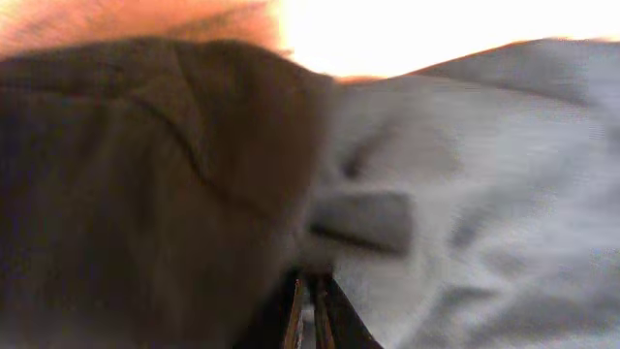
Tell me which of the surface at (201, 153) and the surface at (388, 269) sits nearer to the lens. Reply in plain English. Measured from the camera, the closer of the surface at (201, 153) and the surface at (388, 269) is the surface at (201, 153).
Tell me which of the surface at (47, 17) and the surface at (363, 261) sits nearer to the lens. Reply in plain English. Measured from the camera, the closer of the surface at (47, 17) and the surface at (363, 261) is the surface at (47, 17).
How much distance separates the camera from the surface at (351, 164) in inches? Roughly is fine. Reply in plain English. In camera coordinates, the surface at (351, 164) has a depth of 4 inches.
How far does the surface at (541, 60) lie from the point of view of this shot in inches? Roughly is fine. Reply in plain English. From the lens, the surface at (541, 60) is about 4 inches away.
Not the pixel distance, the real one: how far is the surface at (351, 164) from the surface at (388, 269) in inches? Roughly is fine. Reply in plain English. The segment joining the surface at (351, 164) and the surface at (388, 269) has a length of 2 inches.
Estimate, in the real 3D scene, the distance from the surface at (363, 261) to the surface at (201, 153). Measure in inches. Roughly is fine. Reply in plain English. Taking depth into account, the surface at (363, 261) and the surface at (201, 153) are 3 inches apart.
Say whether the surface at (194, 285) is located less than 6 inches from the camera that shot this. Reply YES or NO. YES.
